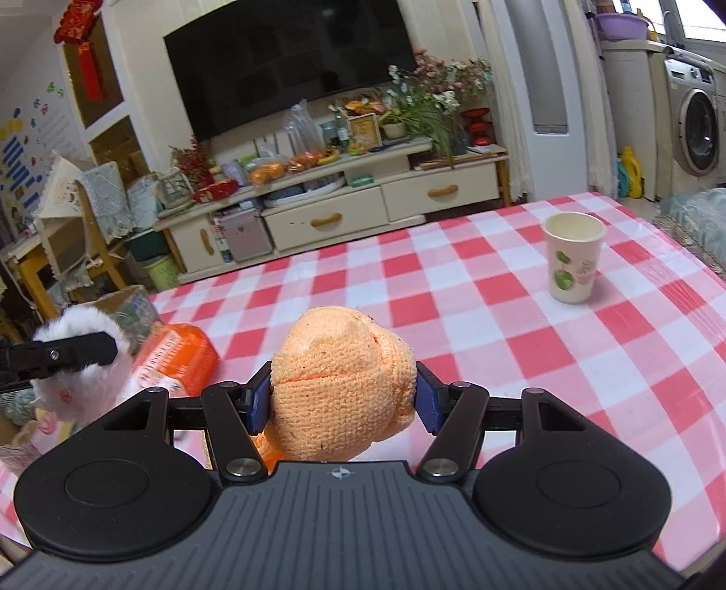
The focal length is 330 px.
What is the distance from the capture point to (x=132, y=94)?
4.615ft

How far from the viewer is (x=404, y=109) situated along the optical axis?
1413mm

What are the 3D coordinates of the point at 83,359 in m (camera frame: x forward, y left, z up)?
(0.123, 0.126, -0.036)

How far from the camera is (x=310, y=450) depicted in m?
0.102

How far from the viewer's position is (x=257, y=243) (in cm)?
152.4

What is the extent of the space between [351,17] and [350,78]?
322mm

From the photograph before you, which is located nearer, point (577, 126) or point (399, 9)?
point (577, 126)

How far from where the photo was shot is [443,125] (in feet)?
4.329

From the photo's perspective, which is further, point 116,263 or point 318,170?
point 116,263

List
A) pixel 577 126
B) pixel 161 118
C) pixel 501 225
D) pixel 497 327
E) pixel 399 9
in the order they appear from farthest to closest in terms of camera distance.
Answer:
pixel 161 118, pixel 399 9, pixel 577 126, pixel 501 225, pixel 497 327

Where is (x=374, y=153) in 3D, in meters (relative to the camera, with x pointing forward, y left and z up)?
(1.345, -0.122, 0.554)

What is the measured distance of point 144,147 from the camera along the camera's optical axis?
1.577m

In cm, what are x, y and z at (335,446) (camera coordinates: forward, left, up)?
(10.3, 0.3, -5.3)

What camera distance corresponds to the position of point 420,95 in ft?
4.387

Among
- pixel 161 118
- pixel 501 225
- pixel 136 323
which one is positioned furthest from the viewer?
pixel 161 118

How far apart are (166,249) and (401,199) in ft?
4.101

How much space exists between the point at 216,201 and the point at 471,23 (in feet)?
5.050

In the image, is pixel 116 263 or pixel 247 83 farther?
pixel 116 263

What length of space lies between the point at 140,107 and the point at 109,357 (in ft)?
6.506

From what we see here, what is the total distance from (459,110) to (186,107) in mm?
1377

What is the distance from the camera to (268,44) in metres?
1.283

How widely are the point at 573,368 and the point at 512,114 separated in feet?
4.373

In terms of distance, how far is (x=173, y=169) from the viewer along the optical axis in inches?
60.90
